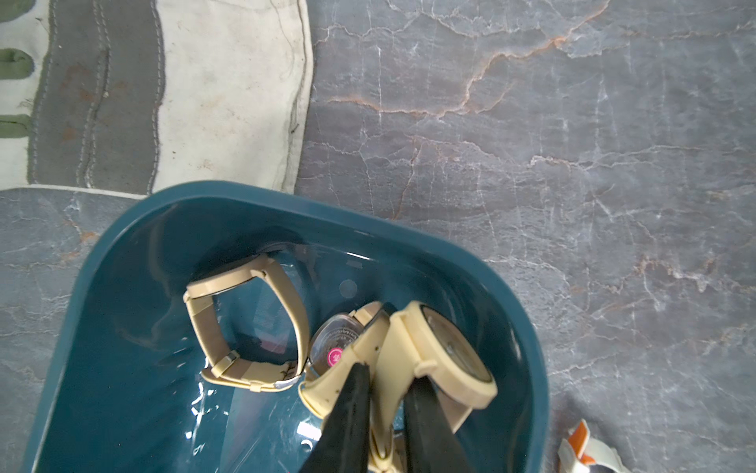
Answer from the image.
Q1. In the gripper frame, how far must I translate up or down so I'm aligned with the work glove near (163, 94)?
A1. 8.4 centimeters up.

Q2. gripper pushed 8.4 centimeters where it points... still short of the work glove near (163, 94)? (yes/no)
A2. Yes.

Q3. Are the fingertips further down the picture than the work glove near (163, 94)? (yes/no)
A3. Yes.

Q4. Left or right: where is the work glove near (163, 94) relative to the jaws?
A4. Left.

